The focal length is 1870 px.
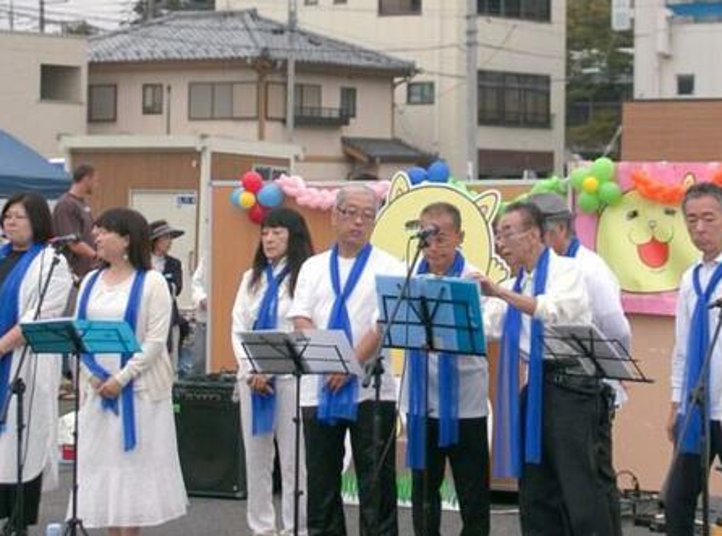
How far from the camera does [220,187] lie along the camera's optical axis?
536 inches

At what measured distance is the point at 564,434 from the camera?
8.70 meters

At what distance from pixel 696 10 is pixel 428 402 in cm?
3978

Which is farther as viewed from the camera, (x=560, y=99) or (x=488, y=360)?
(x=560, y=99)

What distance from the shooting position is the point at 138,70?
159 ft

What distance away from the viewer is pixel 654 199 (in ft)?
39.1

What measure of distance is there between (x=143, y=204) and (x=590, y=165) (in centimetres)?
1342

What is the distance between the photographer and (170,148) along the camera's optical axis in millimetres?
24755

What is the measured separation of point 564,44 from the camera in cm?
5457

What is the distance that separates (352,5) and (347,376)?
44278 millimetres

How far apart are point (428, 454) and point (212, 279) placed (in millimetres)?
4678

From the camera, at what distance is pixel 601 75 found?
5770cm

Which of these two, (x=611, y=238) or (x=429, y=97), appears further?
(x=429, y=97)

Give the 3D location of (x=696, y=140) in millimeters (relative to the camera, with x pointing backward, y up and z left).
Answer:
(-16256, 1113, -2925)

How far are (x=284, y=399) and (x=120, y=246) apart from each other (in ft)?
4.01

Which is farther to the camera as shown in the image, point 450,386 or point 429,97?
point 429,97

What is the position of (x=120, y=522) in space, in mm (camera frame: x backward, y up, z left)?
(-9906, -1333, 1264)

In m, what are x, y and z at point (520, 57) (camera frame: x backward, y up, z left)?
(-53.12, 6.00, -4.55)

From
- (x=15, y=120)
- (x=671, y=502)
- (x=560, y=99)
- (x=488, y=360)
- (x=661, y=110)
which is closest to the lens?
(x=671, y=502)

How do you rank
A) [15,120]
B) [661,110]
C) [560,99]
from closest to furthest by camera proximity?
[661,110] → [15,120] → [560,99]

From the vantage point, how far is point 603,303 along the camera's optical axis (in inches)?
345

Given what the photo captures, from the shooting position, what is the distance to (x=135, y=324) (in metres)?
9.85

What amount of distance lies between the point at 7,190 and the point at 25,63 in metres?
29.5
